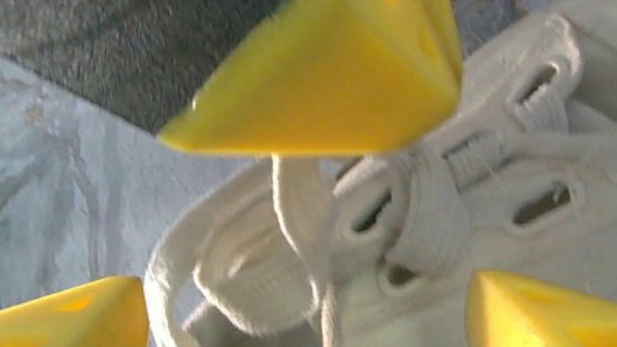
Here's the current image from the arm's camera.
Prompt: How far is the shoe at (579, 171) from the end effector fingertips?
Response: Approximately 8.3 cm.

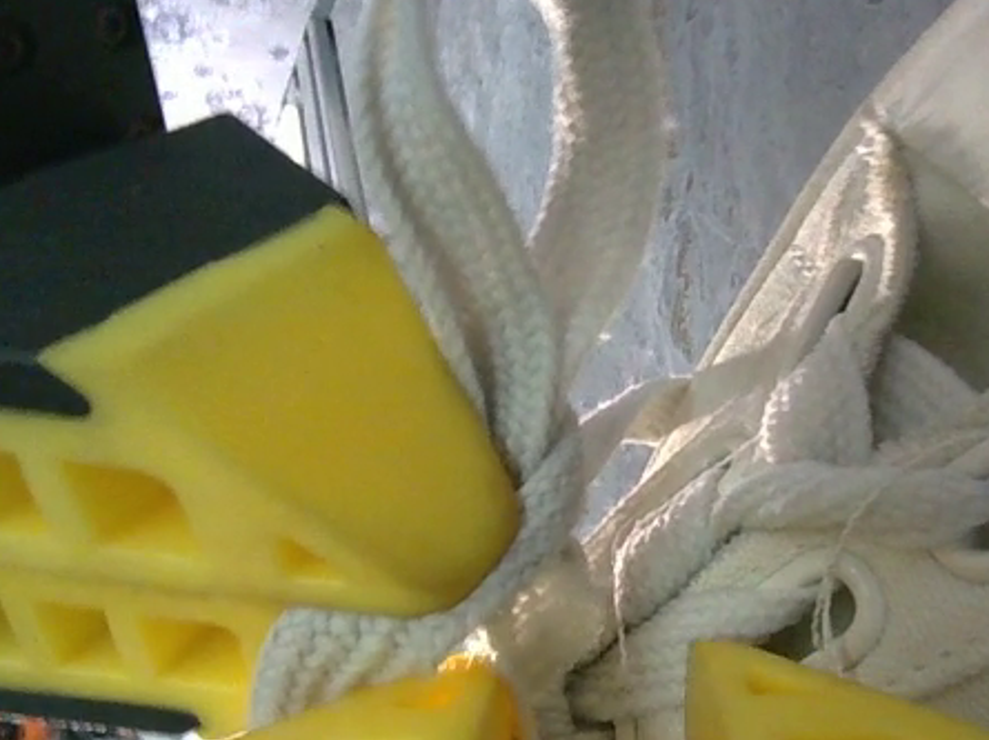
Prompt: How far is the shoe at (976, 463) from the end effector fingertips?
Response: Approximately 4.5 cm.

